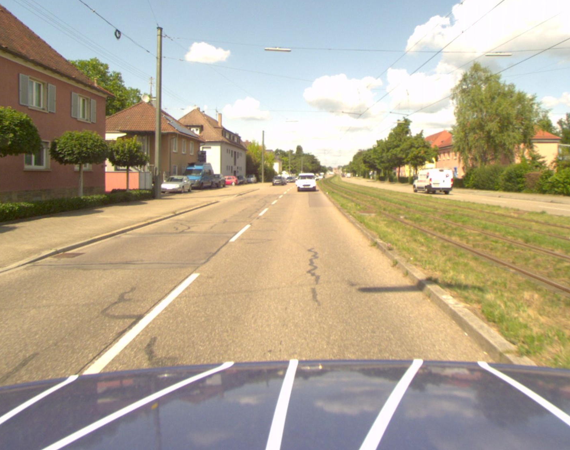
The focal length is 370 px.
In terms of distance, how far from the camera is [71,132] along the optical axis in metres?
20.0

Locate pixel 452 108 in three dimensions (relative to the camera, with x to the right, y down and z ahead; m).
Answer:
(21.43, -14.91, 44.70)

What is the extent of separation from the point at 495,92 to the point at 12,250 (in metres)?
46.5

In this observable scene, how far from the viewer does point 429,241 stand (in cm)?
851

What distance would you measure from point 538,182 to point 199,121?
4554 centimetres

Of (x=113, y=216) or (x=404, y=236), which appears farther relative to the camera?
(x=113, y=216)

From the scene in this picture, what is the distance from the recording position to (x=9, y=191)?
1616cm

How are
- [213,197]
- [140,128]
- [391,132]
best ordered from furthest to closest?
[391,132] → [140,128] → [213,197]

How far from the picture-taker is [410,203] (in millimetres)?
18095

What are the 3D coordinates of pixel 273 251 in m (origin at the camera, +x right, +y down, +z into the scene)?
(-0.24, 0.55, 8.37)

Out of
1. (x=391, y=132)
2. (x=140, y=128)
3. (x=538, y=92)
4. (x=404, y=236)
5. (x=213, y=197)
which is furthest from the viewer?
(x=391, y=132)

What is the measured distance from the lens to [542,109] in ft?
130

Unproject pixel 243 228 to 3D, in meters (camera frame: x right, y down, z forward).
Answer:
(-1.33, 0.05, 12.21)

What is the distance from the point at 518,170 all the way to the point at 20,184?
38.3 meters

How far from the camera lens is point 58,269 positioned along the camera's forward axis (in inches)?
288

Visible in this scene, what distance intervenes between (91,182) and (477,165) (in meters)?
39.7

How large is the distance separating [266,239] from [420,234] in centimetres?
402

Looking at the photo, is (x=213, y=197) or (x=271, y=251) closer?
(x=271, y=251)

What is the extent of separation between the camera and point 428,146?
5937cm

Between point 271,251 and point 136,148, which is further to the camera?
point 136,148

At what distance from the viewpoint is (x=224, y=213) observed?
54.5 ft

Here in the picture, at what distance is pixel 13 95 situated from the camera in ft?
51.8

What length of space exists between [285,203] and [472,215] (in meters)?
11.1
